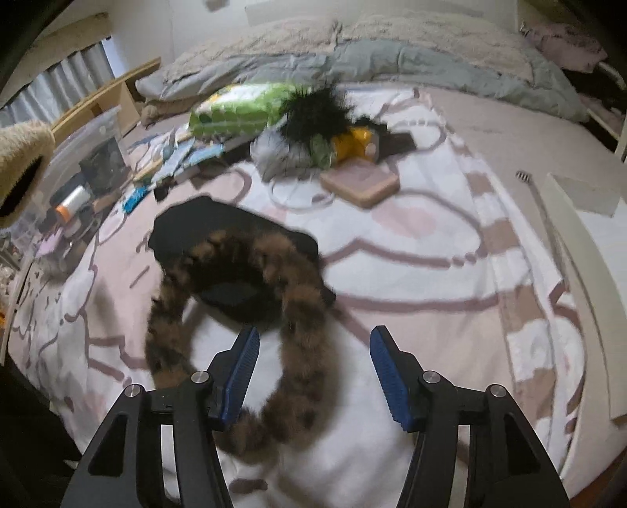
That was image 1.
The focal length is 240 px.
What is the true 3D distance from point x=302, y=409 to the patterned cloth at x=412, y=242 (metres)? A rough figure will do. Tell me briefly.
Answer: About 0.16 m, straight-line.
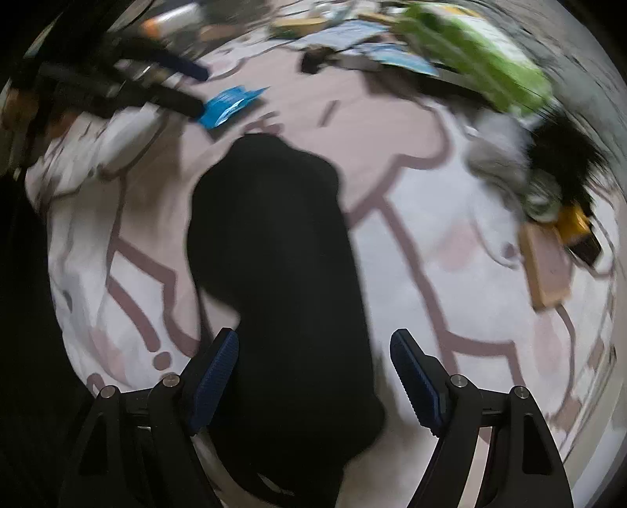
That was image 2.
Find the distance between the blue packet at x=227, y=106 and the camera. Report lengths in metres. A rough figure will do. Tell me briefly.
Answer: 0.16 m, roughly.
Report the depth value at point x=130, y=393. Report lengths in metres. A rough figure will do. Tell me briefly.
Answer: Estimated at 0.06 m.
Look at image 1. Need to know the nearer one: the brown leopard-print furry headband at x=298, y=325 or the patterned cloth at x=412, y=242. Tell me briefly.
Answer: The brown leopard-print furry headband is in front.
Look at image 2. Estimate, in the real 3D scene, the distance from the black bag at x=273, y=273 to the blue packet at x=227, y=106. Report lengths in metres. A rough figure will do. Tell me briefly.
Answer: That's roughly 0.16 m.
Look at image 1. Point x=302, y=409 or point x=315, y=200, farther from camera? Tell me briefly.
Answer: Point x=315, y=200 is deeper.
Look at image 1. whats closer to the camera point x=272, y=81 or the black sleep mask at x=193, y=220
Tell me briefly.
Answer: The black sleep mask at x=193, y=220 is the nearer one.
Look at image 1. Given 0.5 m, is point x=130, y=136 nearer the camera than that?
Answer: no
